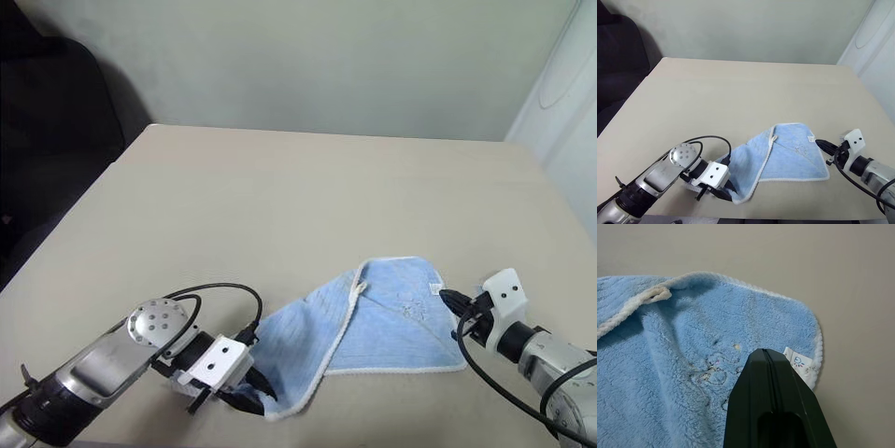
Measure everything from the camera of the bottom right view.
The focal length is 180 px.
1. Figure out whether the spot at (755,306) or the spot at (637,387) is nearer the camera.
The spot at (637,387)
2. Figure out whether the spot at (728,316) or the spot at (616,410) is nearer the camera.
The spot at (616,410)
3. Taking depth into account, what's the distance between the spot at (728,316) and the faint embroidered motif at (711,375) in centimeters?
5.8 cm
4. I want to know how far the faint embroidered motif at (711,375) is from the camera. (Unit: centimeters)
12.1 cm
5. The spot at (663,327) or the spot at (695,383), farther from camera?
The spot at (663,327)
6. Taking 7.8 cm as the threshold, is the spot at (635,361) beyond it from the camera?
Yep
